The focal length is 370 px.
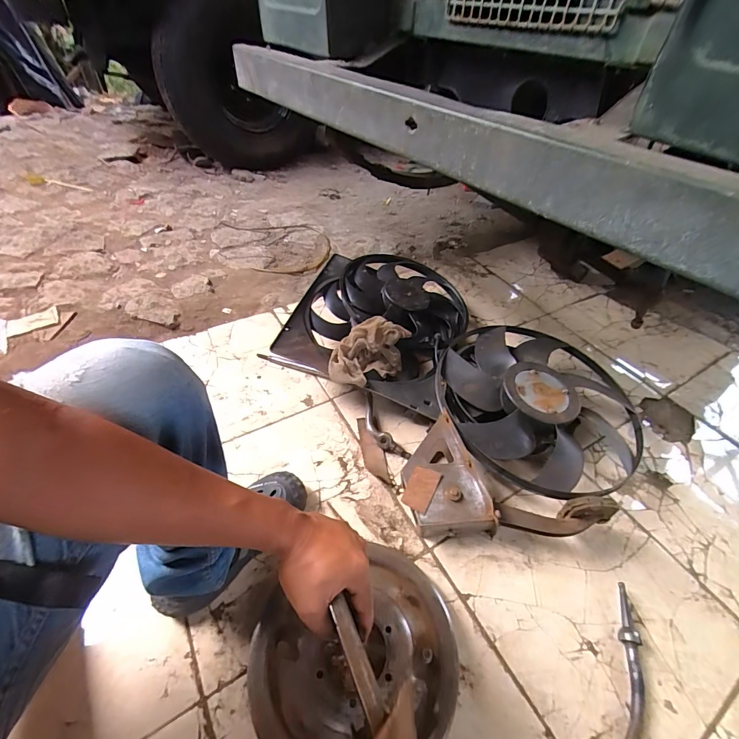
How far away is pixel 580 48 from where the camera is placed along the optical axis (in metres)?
0.569

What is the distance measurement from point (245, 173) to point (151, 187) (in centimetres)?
37.0

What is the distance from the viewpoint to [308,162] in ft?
5.530

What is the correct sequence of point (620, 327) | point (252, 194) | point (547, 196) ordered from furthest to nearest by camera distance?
point (252, 194) > point (620, 327) > point (547, 196)

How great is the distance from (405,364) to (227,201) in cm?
102.5

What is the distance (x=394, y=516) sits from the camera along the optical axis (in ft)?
2.345

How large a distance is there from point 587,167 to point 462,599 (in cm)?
67.3

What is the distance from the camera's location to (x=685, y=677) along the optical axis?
21.94 inches

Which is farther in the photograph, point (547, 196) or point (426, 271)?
point (426, 271)

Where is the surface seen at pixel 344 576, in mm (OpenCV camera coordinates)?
(-23, 191, 338)

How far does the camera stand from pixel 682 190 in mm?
402

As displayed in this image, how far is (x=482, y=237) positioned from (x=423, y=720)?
1.365 meters

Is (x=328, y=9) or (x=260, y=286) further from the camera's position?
(x=260, y=286)

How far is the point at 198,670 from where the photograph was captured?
1.753 ft

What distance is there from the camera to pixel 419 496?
682 millimetres

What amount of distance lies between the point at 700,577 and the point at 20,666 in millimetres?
945

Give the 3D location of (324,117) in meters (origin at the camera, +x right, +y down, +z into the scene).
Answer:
(-0.096, -0.540, 0.786)

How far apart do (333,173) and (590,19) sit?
1278 mm

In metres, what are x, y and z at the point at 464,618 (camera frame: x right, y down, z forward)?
(0.156, 0.409, 0.603)

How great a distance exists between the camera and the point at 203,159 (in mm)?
1579

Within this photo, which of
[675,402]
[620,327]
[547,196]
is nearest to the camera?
[547,196]

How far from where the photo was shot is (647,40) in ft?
1.694

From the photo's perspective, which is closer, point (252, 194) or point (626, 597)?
point (626, 597)
